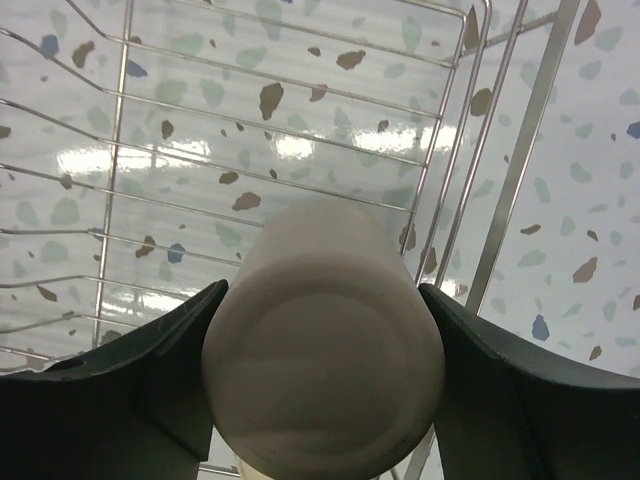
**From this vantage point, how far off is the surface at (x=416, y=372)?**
roughly 3.9 inches

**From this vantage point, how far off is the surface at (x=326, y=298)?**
roughly 3.9 inches

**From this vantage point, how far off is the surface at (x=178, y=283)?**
roughly 11.5 inches

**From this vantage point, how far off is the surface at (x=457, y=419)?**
roughly 3.9 inches

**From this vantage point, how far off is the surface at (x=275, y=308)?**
roughly 3.9 inches

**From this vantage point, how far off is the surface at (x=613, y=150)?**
roughly 10.5 inches

